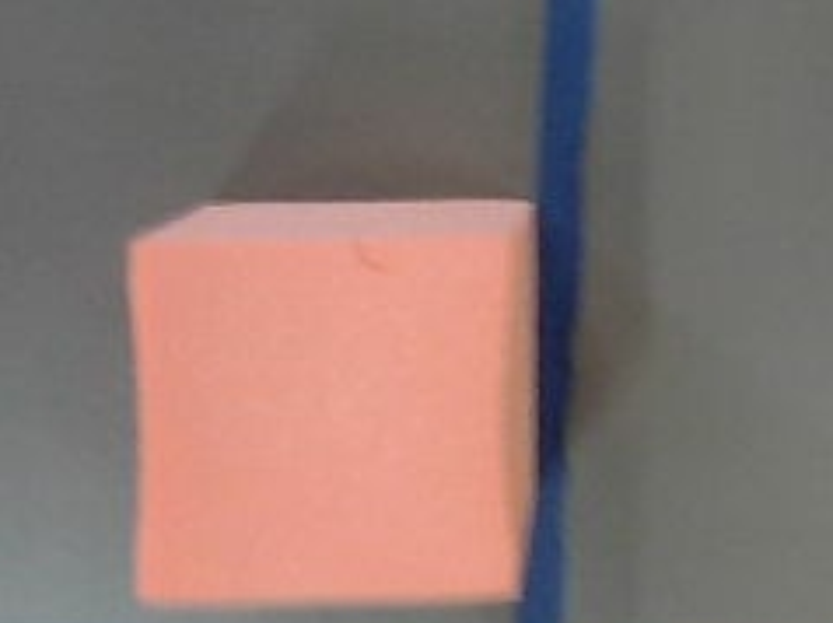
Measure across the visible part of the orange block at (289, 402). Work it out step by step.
Actual span ≈ 6.2 cm
Opposite edges: (141, 402), (533, 402)
Span in pixels = 533 - 141 = 392 px
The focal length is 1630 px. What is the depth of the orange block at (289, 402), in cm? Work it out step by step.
Depth = focal length × actual span / span in pixels = 1630 × 6.2 / 392 = 25.8 cm
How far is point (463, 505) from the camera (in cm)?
25.9
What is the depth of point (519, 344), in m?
0.26
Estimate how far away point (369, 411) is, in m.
0.26
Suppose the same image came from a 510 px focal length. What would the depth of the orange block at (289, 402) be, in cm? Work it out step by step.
Depth = focal length × actual span / span in pixels = 510 × 6.2 / 392 = 8.1 cm
